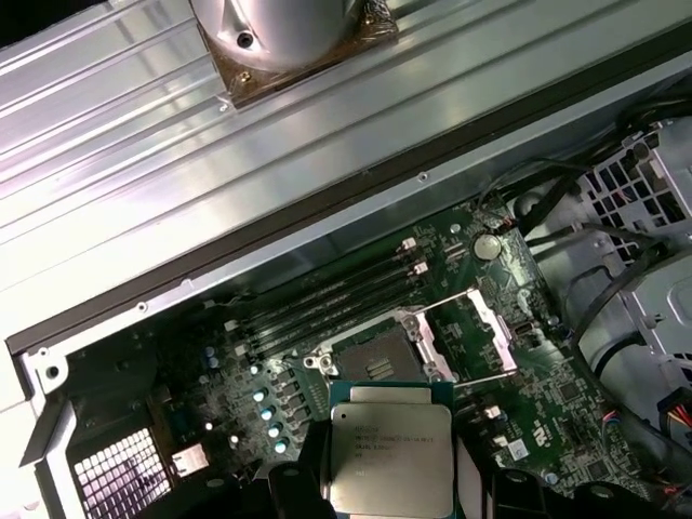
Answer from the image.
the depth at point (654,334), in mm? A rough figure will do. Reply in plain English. 239 mm.
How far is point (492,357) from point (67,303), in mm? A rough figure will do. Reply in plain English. Just about 362 mm.
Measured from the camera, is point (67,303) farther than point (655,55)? yes
